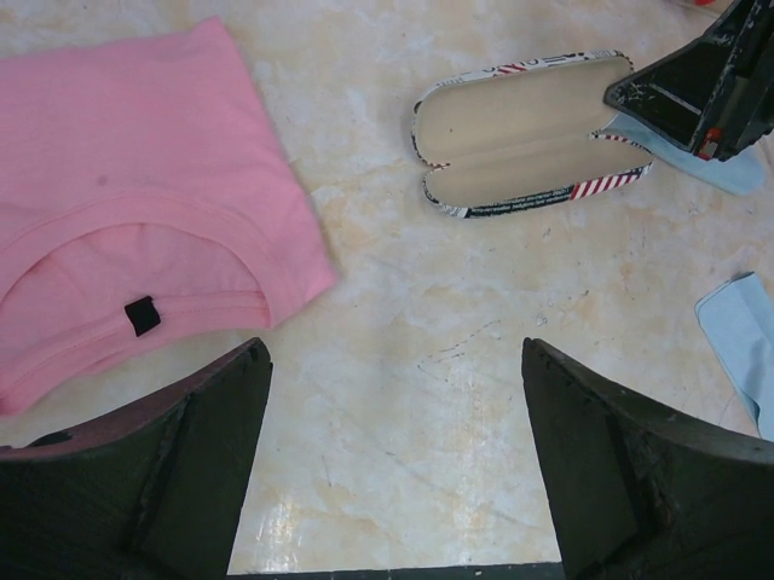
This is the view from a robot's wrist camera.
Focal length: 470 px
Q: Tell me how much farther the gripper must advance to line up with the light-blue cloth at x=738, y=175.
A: Approx. 24.5 centimeters.
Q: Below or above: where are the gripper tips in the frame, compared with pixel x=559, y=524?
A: In the frame, the gripper tips are above pixel x=559, y=524.
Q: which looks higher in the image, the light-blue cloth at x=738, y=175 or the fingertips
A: The light-blue cloth at x=738, y=175 is higher in the image.
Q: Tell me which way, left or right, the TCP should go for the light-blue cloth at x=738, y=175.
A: Looks like right.
